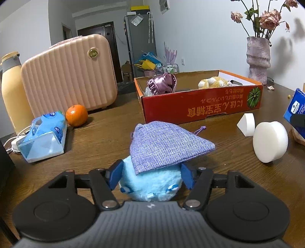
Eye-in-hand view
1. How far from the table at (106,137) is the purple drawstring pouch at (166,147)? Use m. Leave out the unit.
0.178
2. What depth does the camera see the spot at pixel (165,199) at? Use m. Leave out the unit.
0.126
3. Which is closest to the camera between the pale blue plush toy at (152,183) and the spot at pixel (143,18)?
pale blue plush toy at (152,183)
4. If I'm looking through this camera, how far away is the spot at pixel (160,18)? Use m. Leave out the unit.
1.963
